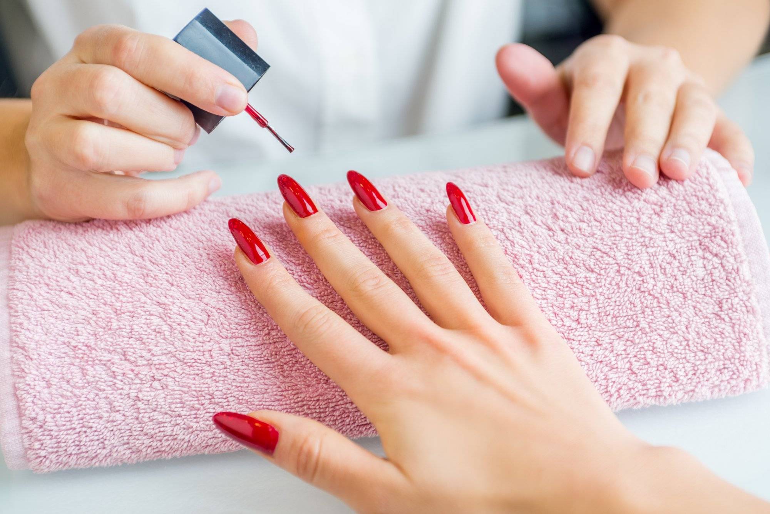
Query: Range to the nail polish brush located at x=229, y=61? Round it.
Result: 24 cm
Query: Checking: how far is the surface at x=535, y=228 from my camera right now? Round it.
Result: 25 cm
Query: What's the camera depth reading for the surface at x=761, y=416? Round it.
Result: 25 cm
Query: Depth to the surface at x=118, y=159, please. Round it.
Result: 24 cm
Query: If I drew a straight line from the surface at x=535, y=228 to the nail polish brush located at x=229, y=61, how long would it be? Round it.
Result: 11 cm
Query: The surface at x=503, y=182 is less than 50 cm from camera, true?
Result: yes
